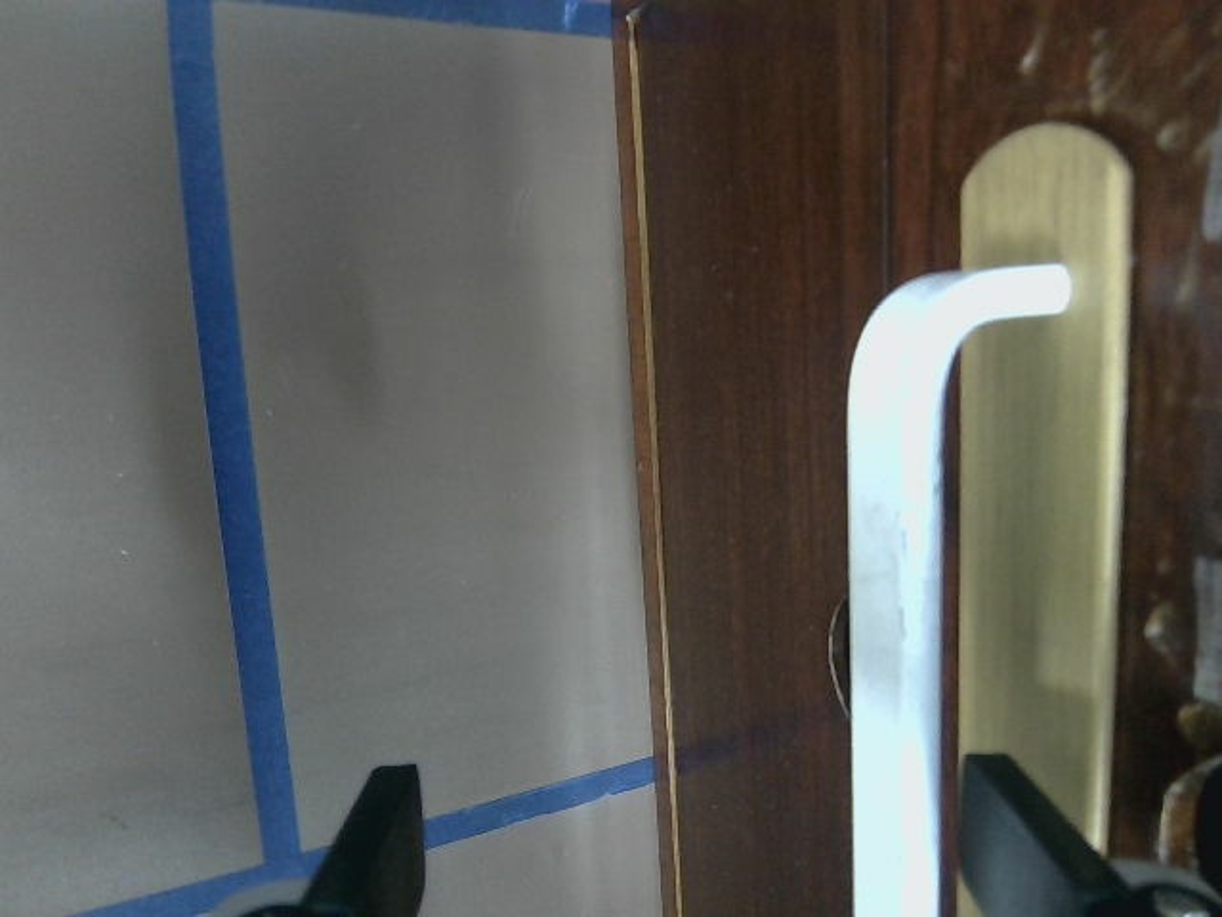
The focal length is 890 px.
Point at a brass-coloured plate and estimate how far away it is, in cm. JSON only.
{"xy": [1051, 191], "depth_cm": 13.4}
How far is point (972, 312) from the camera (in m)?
0.125
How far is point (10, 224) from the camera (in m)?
0.205
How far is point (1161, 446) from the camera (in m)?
0.126
